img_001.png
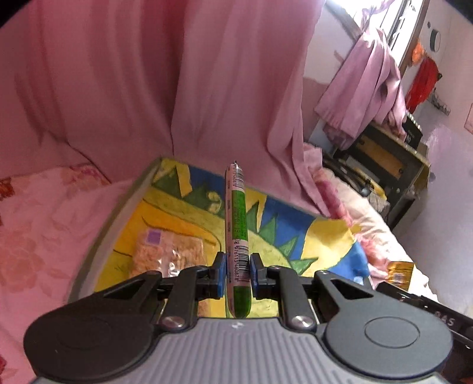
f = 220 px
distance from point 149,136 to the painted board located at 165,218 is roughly 8.0 inches
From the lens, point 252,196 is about 13.4 inches away.
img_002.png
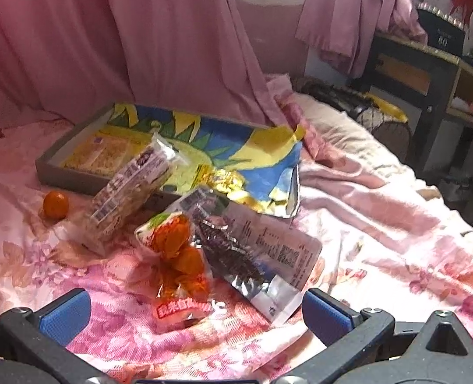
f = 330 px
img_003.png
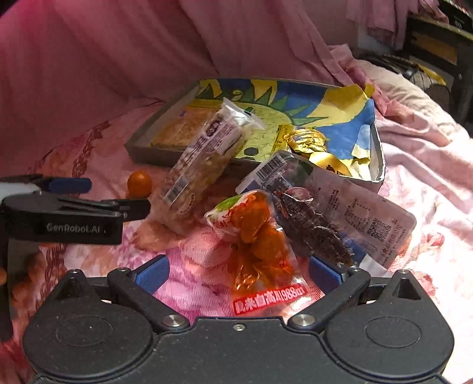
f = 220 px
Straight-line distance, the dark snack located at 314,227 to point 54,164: 19.0 inches.
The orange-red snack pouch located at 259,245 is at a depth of 7.1 inches.
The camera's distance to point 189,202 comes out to 8.7 inches.
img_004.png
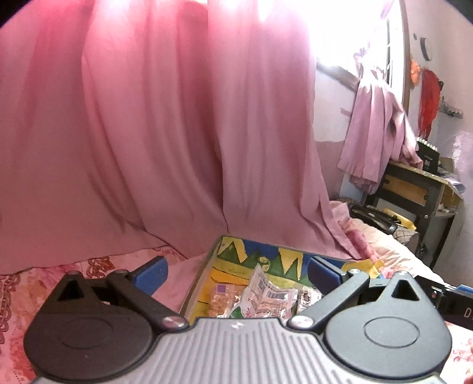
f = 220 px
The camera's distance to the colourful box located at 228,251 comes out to 17.1 inches.
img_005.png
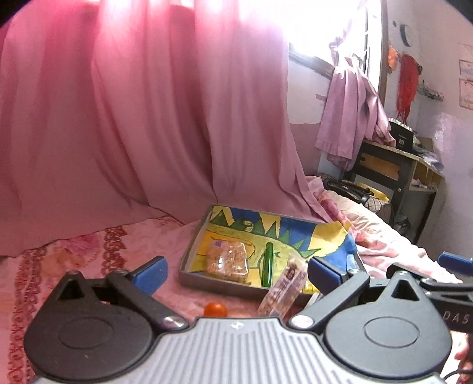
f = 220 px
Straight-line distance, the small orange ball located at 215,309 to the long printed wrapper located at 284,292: 3.8 inches.
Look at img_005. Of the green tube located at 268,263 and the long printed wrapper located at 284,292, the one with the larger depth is the green tube.
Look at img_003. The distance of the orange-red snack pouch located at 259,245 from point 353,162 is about 6.8 inches.
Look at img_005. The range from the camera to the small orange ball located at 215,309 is 11.0 inches.
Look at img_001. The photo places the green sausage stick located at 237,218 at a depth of 6.1 inches.
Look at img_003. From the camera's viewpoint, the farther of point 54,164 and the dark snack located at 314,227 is point 54,164.
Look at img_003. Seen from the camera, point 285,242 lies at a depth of 6.9 inches.
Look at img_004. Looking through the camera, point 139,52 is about 12.2 inches away.
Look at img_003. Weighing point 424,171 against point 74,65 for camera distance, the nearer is point 424,171.
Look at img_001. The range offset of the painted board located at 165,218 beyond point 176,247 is 1.9 inches.
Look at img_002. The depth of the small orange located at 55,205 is 13.3 inches.
